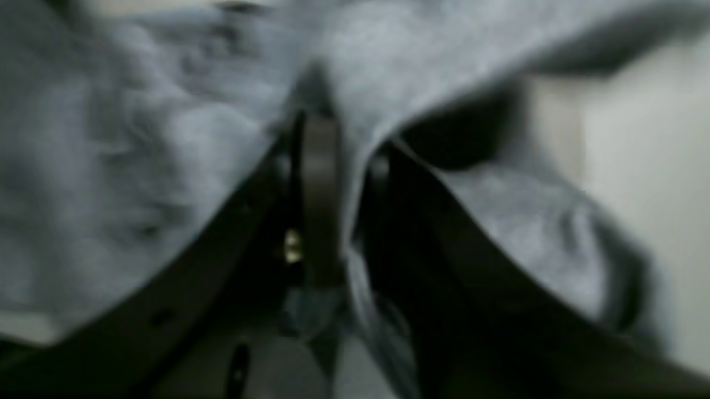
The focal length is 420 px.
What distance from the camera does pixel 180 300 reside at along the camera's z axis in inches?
2.38

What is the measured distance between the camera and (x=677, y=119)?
18.6 centimetres

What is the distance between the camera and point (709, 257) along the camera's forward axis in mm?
191

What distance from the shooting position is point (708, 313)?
0.19 m

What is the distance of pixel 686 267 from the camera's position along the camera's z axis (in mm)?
193

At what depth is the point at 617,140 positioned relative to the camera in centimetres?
19.2

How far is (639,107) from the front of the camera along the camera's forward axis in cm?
18.8

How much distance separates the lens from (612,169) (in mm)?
194

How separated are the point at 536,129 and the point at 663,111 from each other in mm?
57

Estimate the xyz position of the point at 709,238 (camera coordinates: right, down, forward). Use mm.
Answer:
(159, 17, 190)

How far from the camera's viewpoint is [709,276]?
192 millimetres

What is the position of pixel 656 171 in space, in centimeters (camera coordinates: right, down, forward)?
(13.7, -1.3, 19.0)

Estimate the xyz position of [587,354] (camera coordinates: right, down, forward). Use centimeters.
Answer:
(2.8, 1.9, 5.2)
